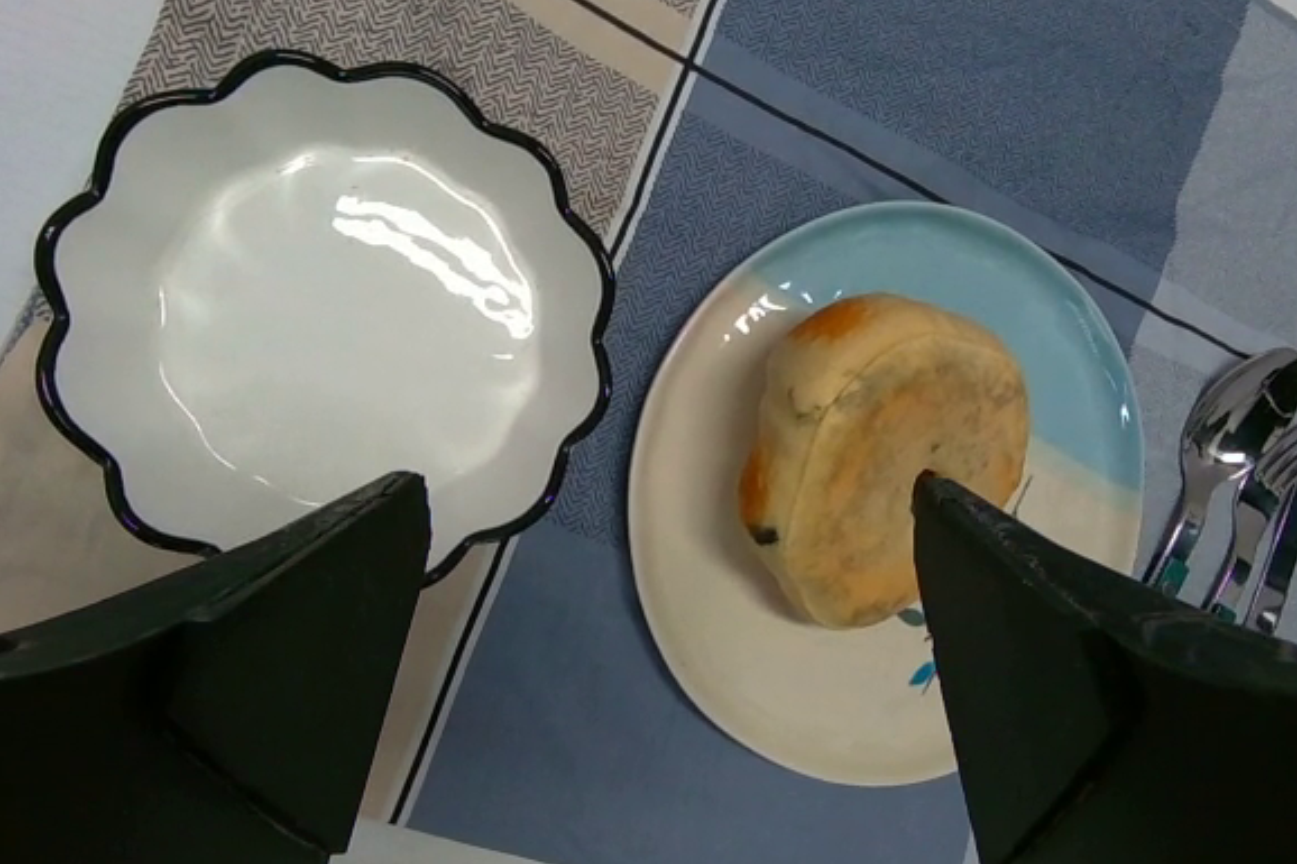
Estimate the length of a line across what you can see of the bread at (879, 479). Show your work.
Real size ≈ 10.7 cm
Opposite edges: (844, 628), (922, 302)
Apparent size = √((922 - 844)² + (628 - 302)²) = 335 px
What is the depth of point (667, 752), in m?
0.302
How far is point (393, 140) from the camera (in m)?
0.252
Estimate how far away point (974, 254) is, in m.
0.324
